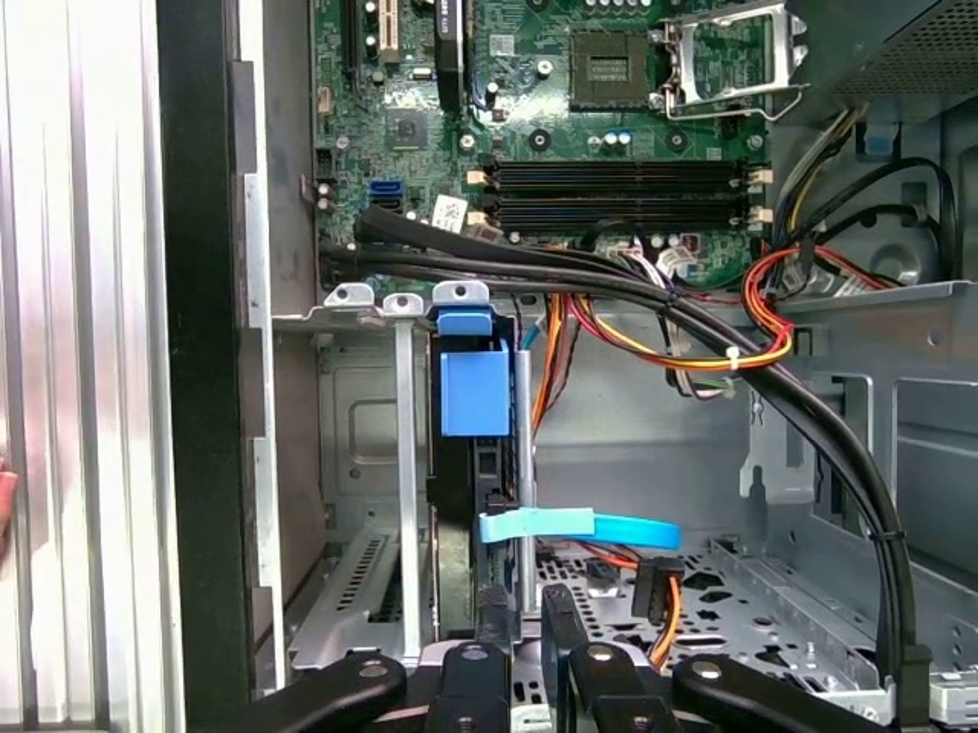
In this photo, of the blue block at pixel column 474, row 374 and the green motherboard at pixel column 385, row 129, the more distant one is the green motherboard.
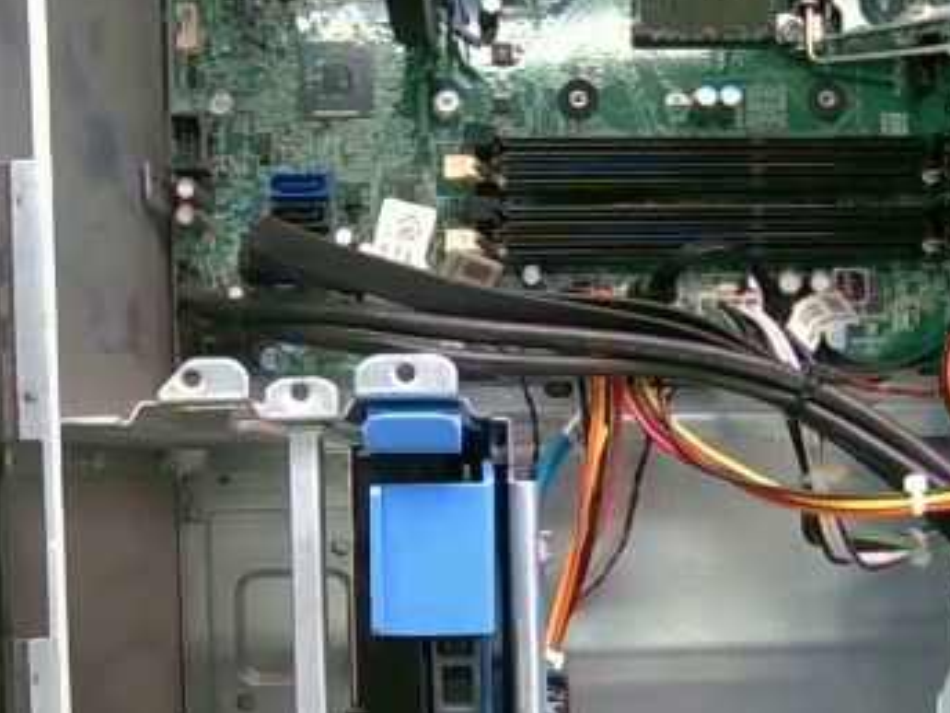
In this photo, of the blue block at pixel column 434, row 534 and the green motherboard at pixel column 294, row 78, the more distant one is the green motherboard.
